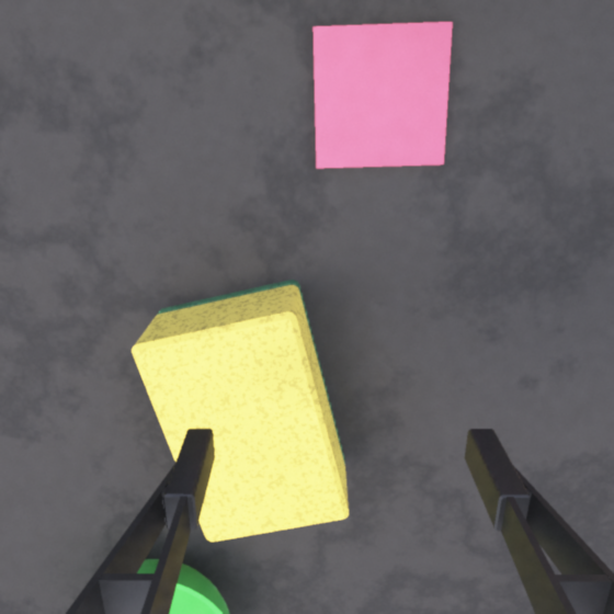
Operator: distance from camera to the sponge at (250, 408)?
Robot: 0.21 meters.
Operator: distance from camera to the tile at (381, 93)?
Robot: 0.20 meters.
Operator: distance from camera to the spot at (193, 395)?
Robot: 0.21 meters.
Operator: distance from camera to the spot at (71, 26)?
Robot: 0.20 meters.
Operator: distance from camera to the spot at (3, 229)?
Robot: 0.23 meters.
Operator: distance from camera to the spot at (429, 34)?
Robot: 0.20 meters.
